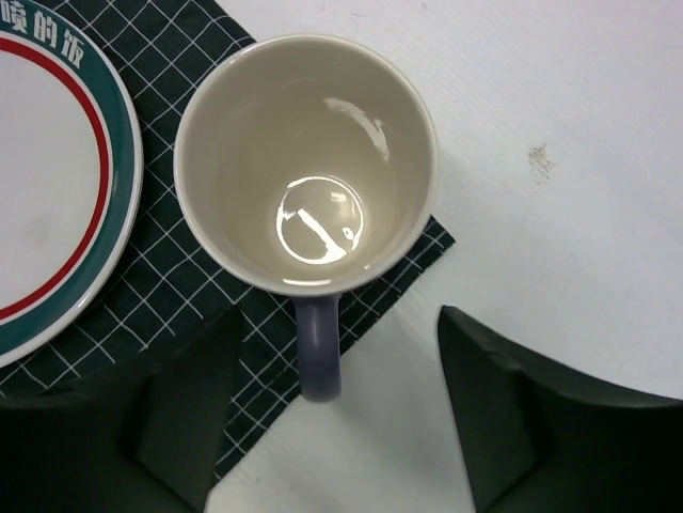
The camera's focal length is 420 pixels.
Operator: Depth to the plate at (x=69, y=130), please. Tell me briefly.
Robot: The plate appears at a camera distance of 0.22 metres.
Operator: Tell me which way, left or right, the TCP should go for the plate. Answer in a sentence.
Robot: To line up with the plate, the gripper must shift left.
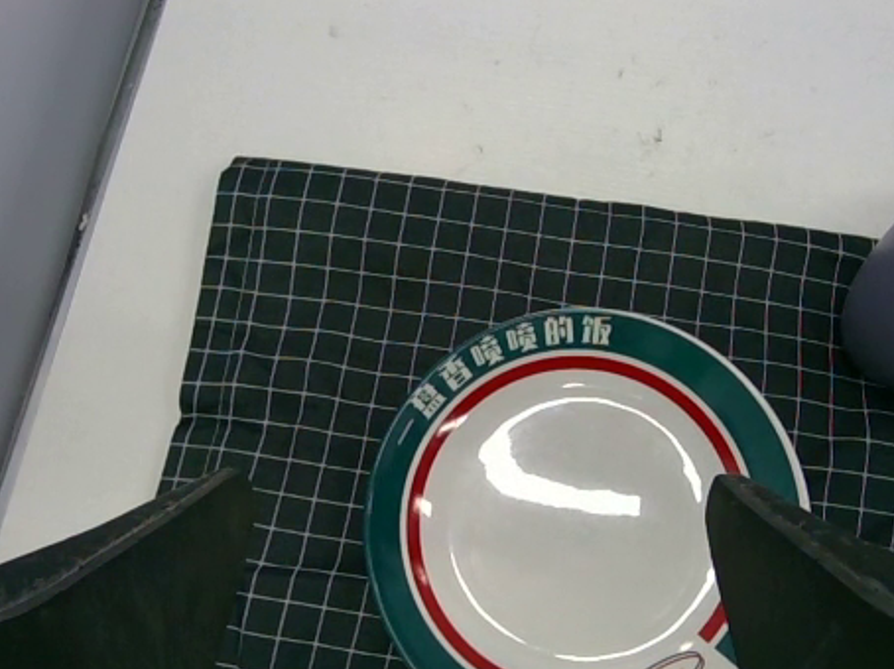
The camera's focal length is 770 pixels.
Operator: Depth to the plate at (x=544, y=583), please. Tell me briefly.
Robot: The plate appears at a camera distance of 0.35 metres.
Operator: Tell me which way, left or right, the TCP should go for the plate. Answer in a sentence.
Robot: To line up with the plate, the gripper must shift right.
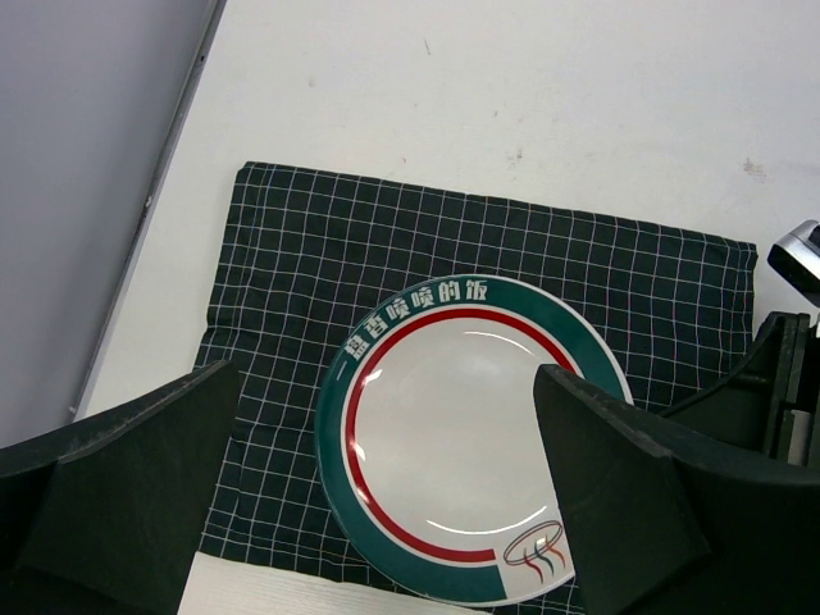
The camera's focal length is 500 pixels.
Operator: Depth to the dark green checked cloth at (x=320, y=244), please. Answer in a sentence.
Robot: The dark green checked cloth appears at a camera distance of 0.39 metres.
Operator: Tell me which way, left or right, the TCP should go for the dark green checked cloth. Answer in a sentence.
Robot: To line up with the dark green checked cloth, the gripper must shift left.
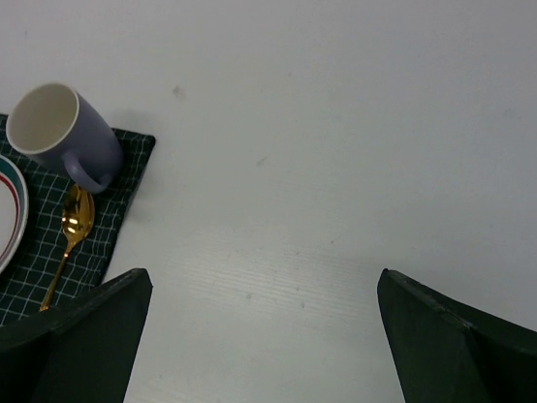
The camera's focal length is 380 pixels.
Operator: Depth to the gold spoon, please. Answer in a sentence.
Robot: The gold spoon appears at a camera distance of 0.42 metres.
Operator: Tell me which way, left or right, the TCP should go for the blue mug. Answer in a sentence.
Robot: To line up with the blue mug, the gripper must shift left.
